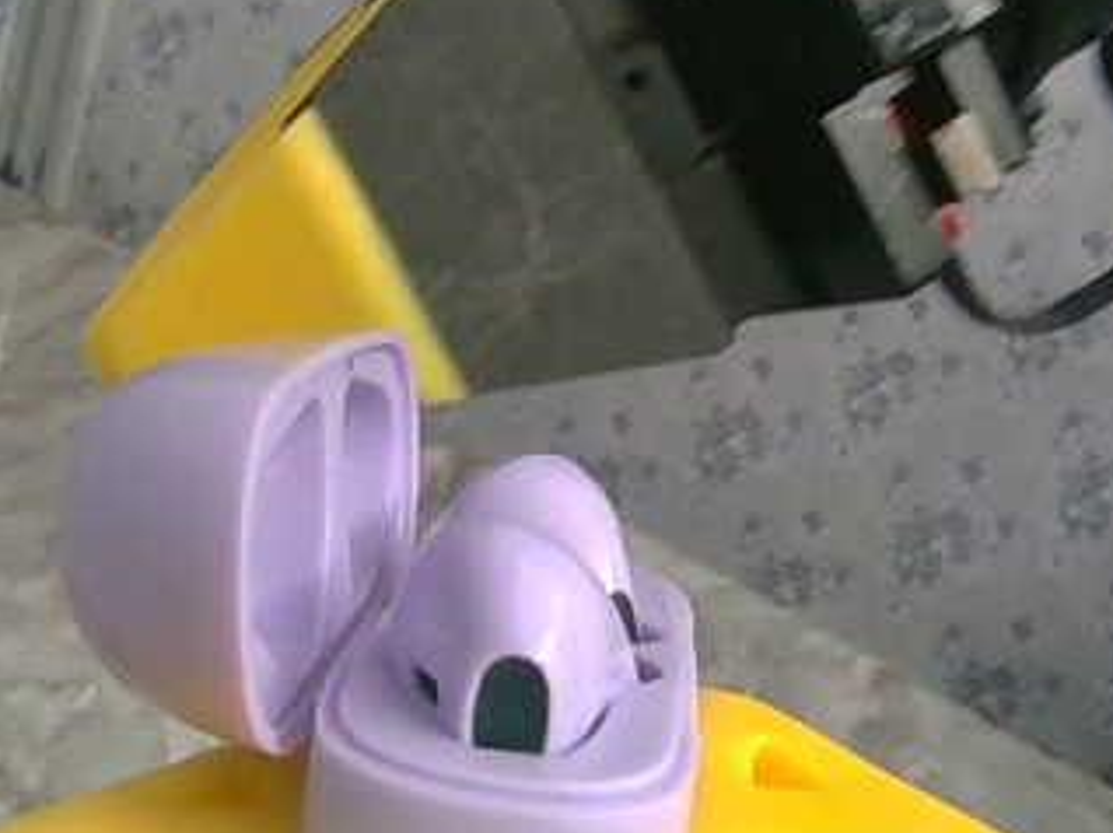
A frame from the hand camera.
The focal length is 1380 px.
Prompt: After a horizontal flip (left swapped with right), which half of the image would the lid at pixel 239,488 be in, left or right?
Response: Right.

Prompt: In the horizontal range covered by the lid and the lilac earbud at pixel 502,635, is the lilac earbud at pixel 502,635 at the right or left end?
Response: Right.

